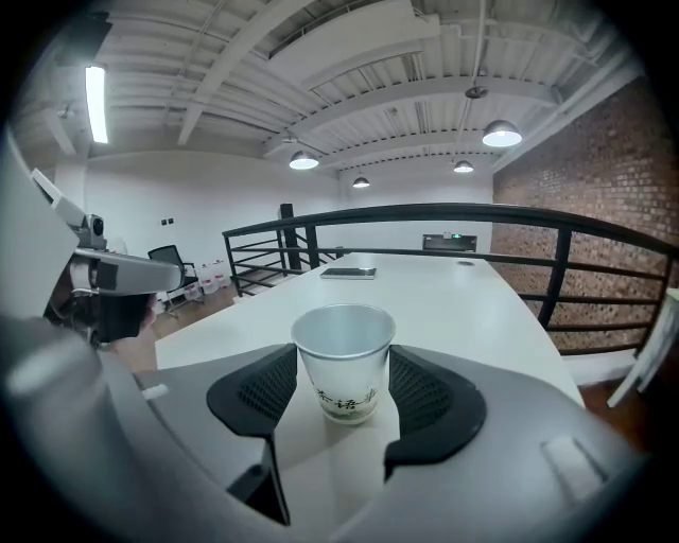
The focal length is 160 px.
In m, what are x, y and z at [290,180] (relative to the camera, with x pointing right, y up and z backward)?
(-1.433, 2.453, -4.056)

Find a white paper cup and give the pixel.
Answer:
[342,355]

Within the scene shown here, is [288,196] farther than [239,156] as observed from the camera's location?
Yes

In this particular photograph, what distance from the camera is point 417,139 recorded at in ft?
10.036

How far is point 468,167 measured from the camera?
2.880 metres

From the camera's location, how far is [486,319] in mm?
205

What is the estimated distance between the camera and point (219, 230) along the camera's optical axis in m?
2.739

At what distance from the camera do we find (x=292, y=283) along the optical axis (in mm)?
441

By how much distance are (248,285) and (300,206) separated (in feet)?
10.737

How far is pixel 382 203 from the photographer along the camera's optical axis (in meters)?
5.511

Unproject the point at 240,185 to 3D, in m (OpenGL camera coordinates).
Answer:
(-2.218, 1.828, -2.947)

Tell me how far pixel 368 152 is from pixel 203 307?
198.74 inches

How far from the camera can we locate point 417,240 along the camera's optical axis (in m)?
5.075

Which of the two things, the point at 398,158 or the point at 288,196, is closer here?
the point at 288,196

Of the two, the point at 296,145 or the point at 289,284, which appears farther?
the point at 296,145

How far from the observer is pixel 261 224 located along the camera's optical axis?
4.143 ft

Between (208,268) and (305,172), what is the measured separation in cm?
382.2

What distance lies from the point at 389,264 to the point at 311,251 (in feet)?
2.070
